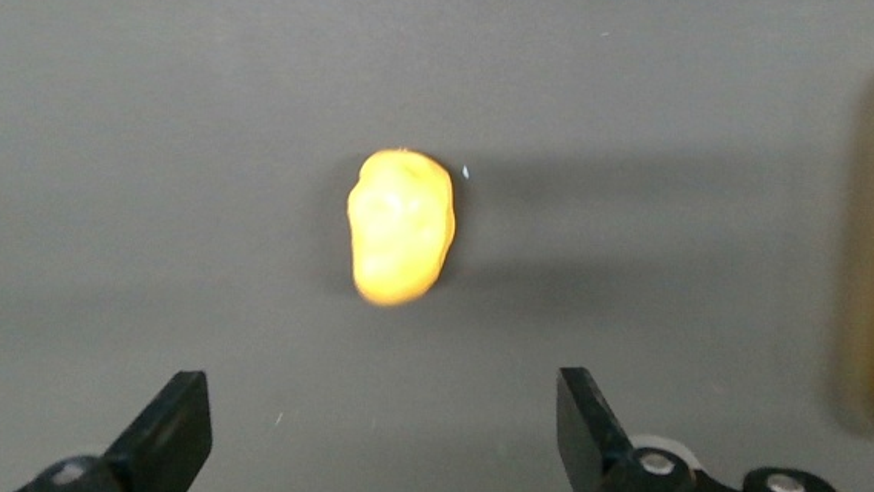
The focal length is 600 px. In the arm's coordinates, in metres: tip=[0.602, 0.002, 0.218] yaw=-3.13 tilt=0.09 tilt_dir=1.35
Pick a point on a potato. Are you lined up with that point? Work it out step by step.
Potato: at (400, 225)
Going straight down, the gripper lands at: (410, 240)
Error right in the picture ≈ -0.005 m
Error up in the picture ≈ 0.009 m
Picture right, in the arm's axes = (cos(yaw), sin(yaw)) = (cos(-3.13), sin(-3.13)) = (-1.000, -0.012)
Picture up, in the arm's axes = (-sin(yaw), cos(yaw)) = (0.012, -1.000)
Move = error right × picture right + error up × picture up = -0.005 × (-1.000, -0.012) + 0.009 × (0.012, -1.000) = (0.005, -0.009) m
New position = tip + move = (0.602, 0.002) + (0.005, -0.009) = (0.607, -0.007) m
Length of the move = √(0.005² + (-0.009)²) = 0.010 m
Lined up (within 0.02 m)? 0.010 < 0.02, so yes
